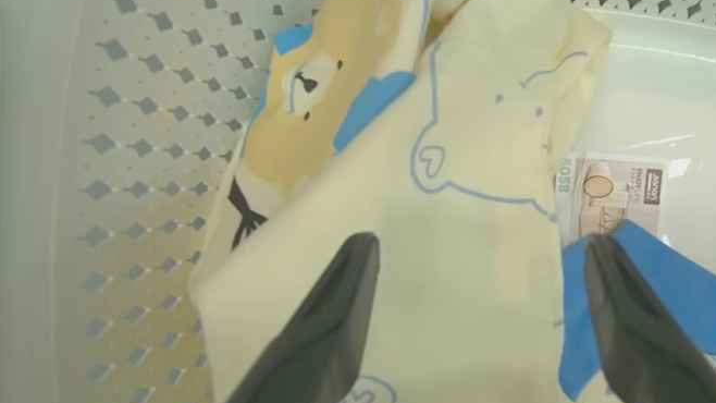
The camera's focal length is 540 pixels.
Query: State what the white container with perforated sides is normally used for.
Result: It is normally used for holding or storing items such as laundry.
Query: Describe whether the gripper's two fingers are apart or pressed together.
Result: The gripper's two fingers are apart, with a gap between them.
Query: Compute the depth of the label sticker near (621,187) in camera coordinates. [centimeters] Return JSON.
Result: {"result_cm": 21.9}
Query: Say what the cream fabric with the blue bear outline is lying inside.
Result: The cream fabric is lying inside a white plastic basket with a pattern of small holes.
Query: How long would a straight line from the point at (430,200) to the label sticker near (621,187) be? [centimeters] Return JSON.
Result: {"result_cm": 11.1}
